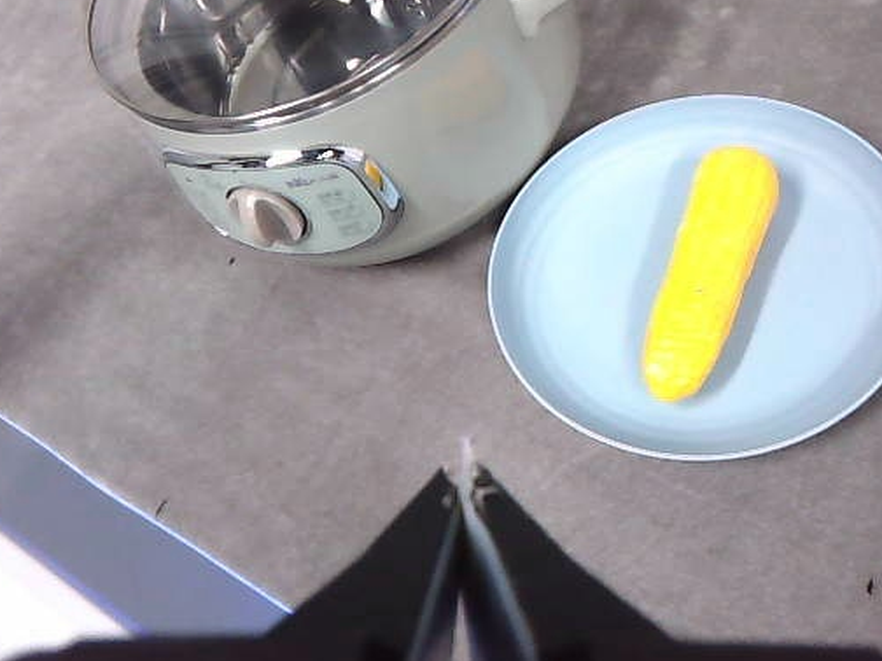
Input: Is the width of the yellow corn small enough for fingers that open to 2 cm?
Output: no
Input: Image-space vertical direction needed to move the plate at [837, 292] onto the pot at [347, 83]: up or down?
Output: up
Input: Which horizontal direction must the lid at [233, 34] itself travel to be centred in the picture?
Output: right
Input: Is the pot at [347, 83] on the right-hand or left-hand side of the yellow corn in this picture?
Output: left
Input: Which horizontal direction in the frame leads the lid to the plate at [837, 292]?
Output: right
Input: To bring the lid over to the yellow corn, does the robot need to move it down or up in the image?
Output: down
